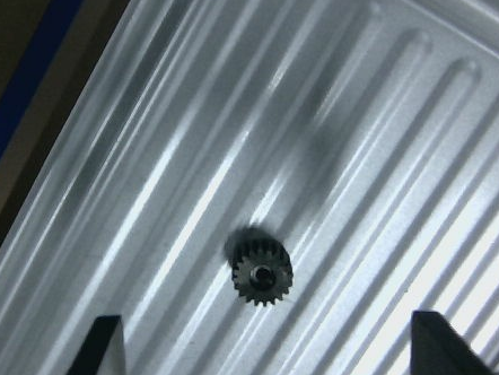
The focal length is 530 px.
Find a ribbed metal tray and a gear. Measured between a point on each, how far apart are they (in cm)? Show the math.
Ribbed metal tray: at (320, 73), depth ≈ 18.7 cm
Gear: at (262, 276), depth ≈ 19.2 cm
Offset in the image plane ≈ 7.6 cm
Depth offset = 19.2 − 18.7 = 0.5 cm
Total distance = √(offset in the image plane² + depth offset²) = √(7.6² + 0.5²) = 7.6 cm
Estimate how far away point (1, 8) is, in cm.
18.7
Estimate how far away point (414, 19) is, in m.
0.184
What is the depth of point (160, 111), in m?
0.191
